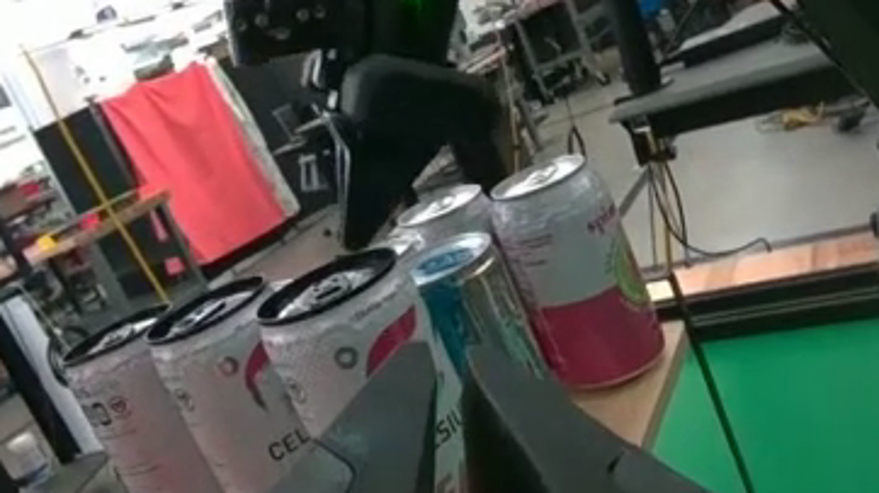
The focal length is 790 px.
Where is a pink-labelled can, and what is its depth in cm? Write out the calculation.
Pixel: (554, 207)
Endpoints: (535, 165), (618, 383)
Size in the image = √((618 - 535)² + (383 - 165)²) = 233 px
Actual size ≈ 12.7 cm
Distance from the camera = focal length · actual size / size in the image = 790 · 12.7 / 233 = 43.1 cm
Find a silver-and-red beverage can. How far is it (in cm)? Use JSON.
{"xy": [205, 338], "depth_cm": 29.8}
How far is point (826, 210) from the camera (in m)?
2.716
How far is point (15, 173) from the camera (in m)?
4.821
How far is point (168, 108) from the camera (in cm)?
523.6
